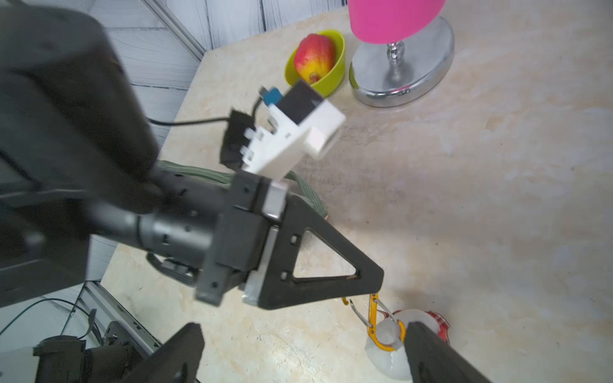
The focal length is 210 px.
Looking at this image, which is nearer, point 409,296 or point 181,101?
point 409,296

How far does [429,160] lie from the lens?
267 millimetres

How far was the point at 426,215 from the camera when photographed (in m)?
0.250

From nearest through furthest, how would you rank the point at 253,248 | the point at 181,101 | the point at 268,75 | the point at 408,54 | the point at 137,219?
the point at 253,248 → the point at 137,219 → the point at 408,54 → the point at 268,75 → the point at 181,101

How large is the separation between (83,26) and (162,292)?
460 millimetres

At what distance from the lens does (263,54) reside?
1.667ft

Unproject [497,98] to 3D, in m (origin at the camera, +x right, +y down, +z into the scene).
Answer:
(0.229, -0.113, 0.253)

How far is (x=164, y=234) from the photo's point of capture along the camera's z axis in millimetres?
123

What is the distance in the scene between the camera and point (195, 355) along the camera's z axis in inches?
3.36

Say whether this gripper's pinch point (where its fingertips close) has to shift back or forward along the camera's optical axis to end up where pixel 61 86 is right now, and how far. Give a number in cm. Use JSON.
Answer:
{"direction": "back", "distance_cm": 2.5}

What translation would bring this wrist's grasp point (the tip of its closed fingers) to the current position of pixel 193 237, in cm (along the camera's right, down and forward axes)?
(-6.2, -3.2, 2.6)

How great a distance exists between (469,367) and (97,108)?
151mm

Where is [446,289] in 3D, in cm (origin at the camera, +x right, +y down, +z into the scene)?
(14.8, 8.4, 22.2)

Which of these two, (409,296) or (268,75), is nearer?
(409,296)

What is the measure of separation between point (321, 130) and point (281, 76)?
374 mm

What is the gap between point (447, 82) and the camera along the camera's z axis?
286 millimetres

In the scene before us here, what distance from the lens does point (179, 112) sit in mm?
620

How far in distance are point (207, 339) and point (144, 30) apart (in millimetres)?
694

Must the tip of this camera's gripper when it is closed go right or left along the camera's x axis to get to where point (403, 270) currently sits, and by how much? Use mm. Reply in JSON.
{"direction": "right", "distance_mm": 113}

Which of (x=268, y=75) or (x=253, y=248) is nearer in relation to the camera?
(x=253, y=248)

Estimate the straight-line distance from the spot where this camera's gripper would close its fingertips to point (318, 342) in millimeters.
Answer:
202

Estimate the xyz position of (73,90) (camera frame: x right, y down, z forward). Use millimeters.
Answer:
(-78, -35, 73)

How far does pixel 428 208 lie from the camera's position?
0.826 feet

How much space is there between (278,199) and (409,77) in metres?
0.287

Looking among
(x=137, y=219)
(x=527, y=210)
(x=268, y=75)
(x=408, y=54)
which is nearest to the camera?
(x=137, y=219)

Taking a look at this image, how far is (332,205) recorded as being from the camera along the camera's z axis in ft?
1.016

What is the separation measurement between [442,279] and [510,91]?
0.217 m
